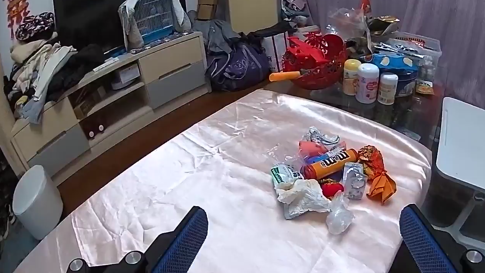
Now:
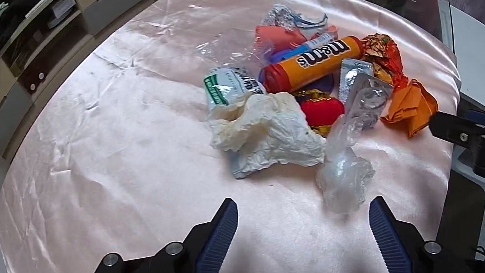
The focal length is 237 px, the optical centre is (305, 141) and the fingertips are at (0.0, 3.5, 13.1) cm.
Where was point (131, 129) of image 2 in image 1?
[222, 189]
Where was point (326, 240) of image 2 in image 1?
[329, 250]
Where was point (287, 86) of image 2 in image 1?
[315, 176]
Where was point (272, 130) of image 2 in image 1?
[306, 194]
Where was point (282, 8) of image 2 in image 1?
[314, 130]
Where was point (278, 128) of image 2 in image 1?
[309, 193]
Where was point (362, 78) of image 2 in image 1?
[352, 173]
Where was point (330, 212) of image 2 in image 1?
[332, 237]
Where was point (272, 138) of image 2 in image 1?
[306, 198]
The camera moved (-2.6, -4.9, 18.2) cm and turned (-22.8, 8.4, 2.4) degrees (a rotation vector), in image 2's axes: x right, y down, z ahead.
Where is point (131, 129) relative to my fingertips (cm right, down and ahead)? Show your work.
In image 1: (222, 189)
Lens distortion: too large to triangulate
Estimated depth ≈ 19.0 cm
Right of the camera ≈ -17.5 cm
Down from the camera ≈ -1.1 cm
Offset = (right, down, depth) − fingertips = (-17.5, -1.1, 19.0) − (0.0, 3.5, 13.1) = (-17.5, -4.6, 5.9) cm
Between the fingers? no
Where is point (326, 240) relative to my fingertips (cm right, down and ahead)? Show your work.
In image 1: (329, 250)
Lens distortion: too large to triangulate
Estimated depth ≈ 15.8 cm
Right of the camera ≈ 1.5 cm
Down from the camera ≈ 7.1 cm
Offset = (right, down, depth) − fingertips = (1.5, 7.1, 15.8) − (0.0, 3.5, 13.1) = (1.5, 3.6, 2.7) cm
Between the fingers? no
